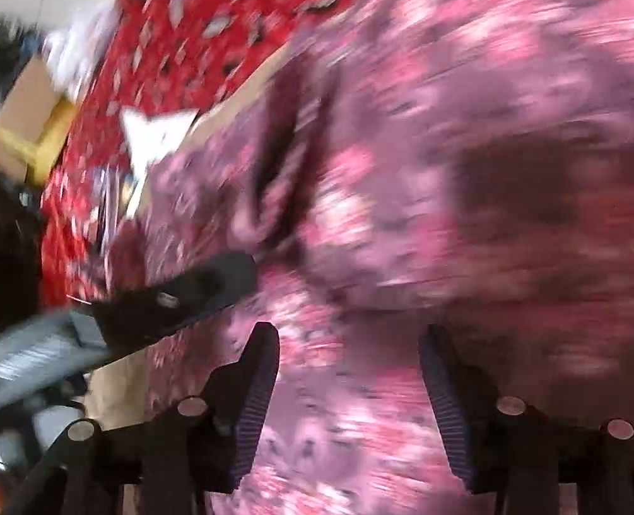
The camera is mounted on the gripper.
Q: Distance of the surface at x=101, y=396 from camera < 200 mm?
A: No
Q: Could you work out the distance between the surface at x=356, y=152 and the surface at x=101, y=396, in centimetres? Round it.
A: Roughly 45 cm
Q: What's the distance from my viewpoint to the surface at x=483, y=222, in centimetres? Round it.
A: Roughly 14 cm
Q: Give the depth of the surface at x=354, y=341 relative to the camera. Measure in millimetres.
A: Roughly 165 mm
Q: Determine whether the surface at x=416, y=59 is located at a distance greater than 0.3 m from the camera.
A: No
